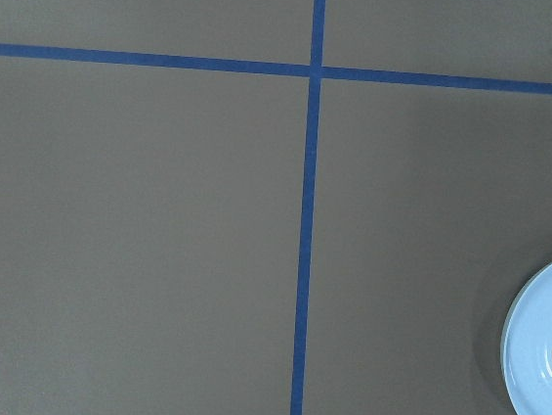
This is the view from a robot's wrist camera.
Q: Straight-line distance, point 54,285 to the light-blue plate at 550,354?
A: 42.6 cm
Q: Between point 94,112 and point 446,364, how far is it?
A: 36.8 cm
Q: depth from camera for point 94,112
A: 37.2 cm
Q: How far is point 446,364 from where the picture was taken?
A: 39.8 cm
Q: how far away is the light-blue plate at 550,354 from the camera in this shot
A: 39.8 cm
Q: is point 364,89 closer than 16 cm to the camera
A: No
